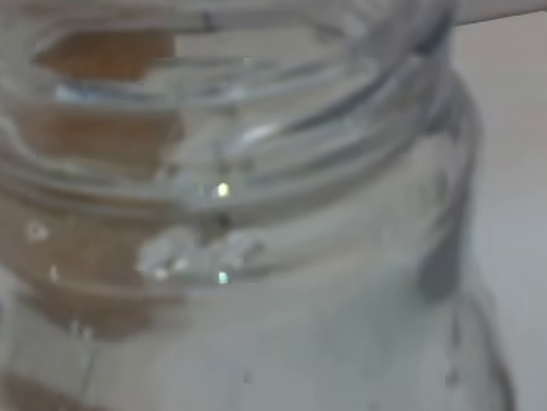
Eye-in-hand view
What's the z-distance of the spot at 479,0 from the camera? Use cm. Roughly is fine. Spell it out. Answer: thirty-seven centimetres
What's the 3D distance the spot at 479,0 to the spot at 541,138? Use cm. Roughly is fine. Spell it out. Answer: nine centimetres
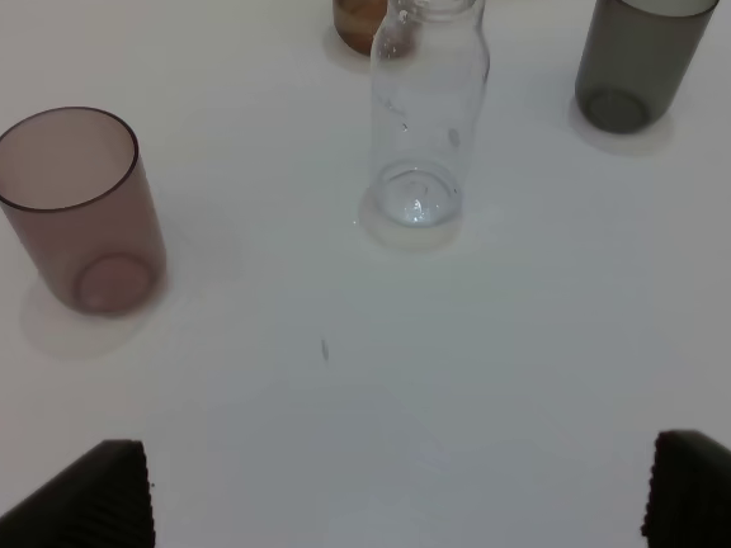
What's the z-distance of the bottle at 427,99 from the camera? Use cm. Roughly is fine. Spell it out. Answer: forty centimetres
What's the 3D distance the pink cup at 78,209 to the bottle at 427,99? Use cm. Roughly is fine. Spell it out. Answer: eighteen centimetres
